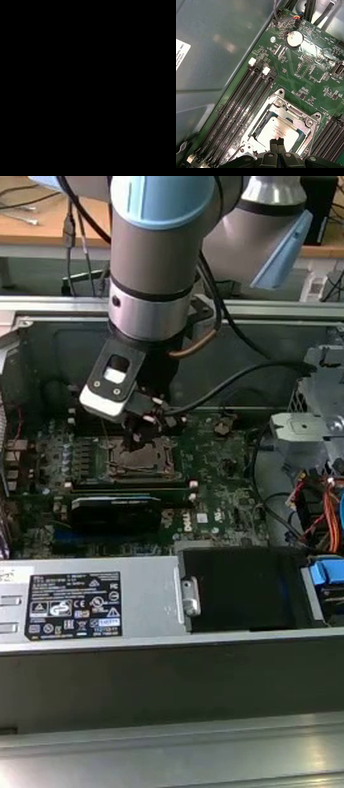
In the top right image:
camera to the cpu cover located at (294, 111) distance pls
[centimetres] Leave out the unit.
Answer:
17.1
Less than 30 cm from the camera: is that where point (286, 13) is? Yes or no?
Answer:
yes
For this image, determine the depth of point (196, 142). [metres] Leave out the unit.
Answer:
0.195
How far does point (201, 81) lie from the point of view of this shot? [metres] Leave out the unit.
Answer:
0.124
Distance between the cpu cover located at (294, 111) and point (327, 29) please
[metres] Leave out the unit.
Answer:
0.121
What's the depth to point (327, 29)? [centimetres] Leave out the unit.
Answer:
18.6
